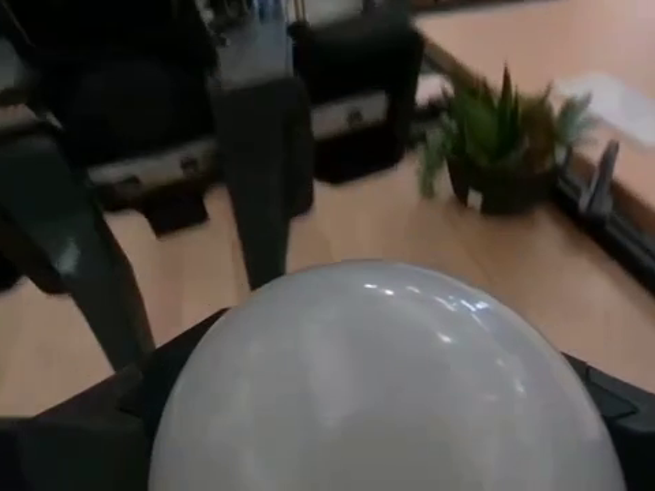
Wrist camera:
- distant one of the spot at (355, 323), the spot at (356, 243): spot at (356, 243)
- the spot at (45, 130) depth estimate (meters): 0.12
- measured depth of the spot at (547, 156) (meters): 0.36
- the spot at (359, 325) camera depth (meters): 0.06
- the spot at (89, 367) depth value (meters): 0.31
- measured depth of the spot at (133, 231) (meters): 0.42
